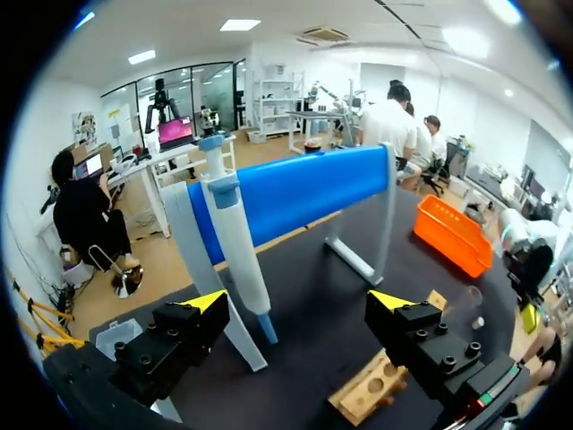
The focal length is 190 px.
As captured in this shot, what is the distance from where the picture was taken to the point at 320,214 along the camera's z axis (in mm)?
202

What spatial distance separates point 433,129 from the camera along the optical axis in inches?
75.30

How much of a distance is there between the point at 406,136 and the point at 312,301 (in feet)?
4.81

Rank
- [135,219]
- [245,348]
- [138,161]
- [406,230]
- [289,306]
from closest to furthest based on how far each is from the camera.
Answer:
[245,348] < [289,306] < [406,230] < [138,161] < [135,219]

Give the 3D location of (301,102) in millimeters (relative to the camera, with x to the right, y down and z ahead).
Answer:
(136, -3091, 4122)

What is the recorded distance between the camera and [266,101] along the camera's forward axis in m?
3.69

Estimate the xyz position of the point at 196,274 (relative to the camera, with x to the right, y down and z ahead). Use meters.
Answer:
(-0.081, 0.041, 0.136)

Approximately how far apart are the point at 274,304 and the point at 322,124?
5.24m

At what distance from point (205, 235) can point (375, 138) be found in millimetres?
1542

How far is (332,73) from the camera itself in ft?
13.60

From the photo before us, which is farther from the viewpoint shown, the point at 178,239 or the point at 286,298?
the point at 286,298

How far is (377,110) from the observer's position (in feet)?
4.05

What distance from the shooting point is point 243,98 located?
4460mm

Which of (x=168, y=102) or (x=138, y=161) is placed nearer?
(x=138, y=161)

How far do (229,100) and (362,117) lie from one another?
4787 mm

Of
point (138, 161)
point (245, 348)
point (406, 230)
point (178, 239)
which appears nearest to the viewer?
point (178, 239)

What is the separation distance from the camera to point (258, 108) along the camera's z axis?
3747mm

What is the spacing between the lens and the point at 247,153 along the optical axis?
3.25 meters

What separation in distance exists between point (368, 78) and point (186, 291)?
21.305 ft

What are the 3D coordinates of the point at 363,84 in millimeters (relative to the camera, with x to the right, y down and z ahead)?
(2106, -4329, 4445)

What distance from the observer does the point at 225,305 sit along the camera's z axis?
0.10 meters

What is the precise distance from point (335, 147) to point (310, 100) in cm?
84.9

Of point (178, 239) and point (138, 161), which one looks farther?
point (138, 161)
